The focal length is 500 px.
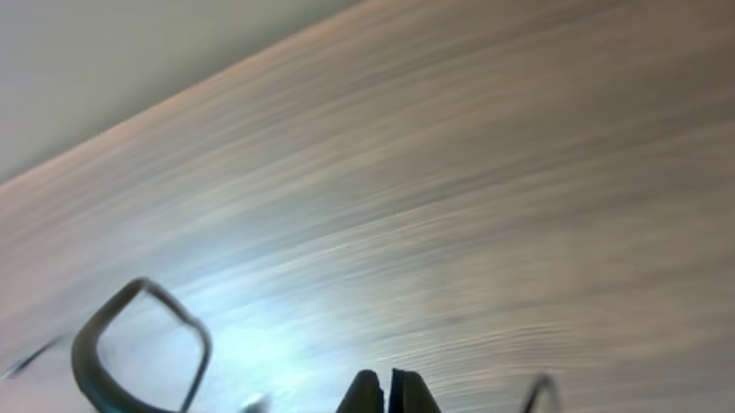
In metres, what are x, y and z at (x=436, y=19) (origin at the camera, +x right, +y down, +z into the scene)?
(0.066, -0.177, 0.470)

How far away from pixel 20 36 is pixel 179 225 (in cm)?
23.6

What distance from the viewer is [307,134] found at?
498 mm

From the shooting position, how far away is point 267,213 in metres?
0.493

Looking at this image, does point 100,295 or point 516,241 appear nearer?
point 516,241

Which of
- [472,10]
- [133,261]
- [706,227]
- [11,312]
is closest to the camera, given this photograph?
[706,227]

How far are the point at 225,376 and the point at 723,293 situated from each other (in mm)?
403

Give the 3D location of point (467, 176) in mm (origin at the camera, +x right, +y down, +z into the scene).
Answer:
(84, -25, 412)

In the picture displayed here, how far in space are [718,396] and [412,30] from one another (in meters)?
0.383

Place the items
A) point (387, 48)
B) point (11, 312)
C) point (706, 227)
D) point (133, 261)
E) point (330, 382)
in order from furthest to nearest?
point (11, 312)
point (133, 261)
point (387, 48)
point (330, 382)
point (706, 227)

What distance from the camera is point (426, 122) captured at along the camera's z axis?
0.444 meters

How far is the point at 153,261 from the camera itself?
0.541 metres

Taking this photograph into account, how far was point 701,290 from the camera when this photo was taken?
31.7 centimetres

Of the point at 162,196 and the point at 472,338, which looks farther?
the point at 162,196

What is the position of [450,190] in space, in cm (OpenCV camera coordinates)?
(7.0, -1.3, 41.5)

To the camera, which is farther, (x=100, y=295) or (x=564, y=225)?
(x=100, y=295)

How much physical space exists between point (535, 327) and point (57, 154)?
0.633 m

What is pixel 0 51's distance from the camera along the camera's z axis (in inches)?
20.33

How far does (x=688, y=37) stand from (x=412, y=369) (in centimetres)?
32.9

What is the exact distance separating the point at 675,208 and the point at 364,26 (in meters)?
0.330

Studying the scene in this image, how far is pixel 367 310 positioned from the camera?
41.8 cm

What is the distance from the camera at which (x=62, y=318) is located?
57.9 cm

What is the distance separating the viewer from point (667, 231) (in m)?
0.336
